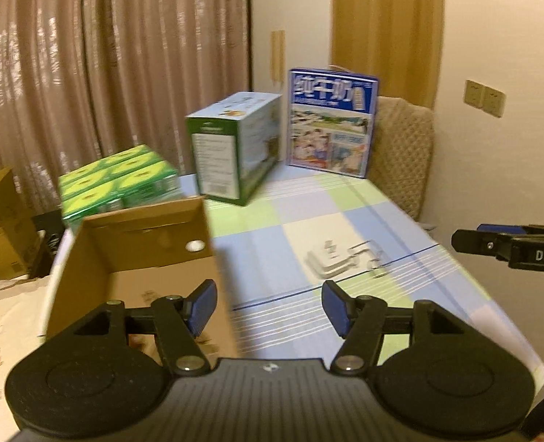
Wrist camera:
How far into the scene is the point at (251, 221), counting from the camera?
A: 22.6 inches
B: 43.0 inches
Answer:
A
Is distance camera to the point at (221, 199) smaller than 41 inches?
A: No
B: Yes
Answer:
B
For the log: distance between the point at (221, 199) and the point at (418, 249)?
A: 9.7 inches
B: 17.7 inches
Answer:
B
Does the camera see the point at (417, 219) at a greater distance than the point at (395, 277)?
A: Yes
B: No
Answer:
A
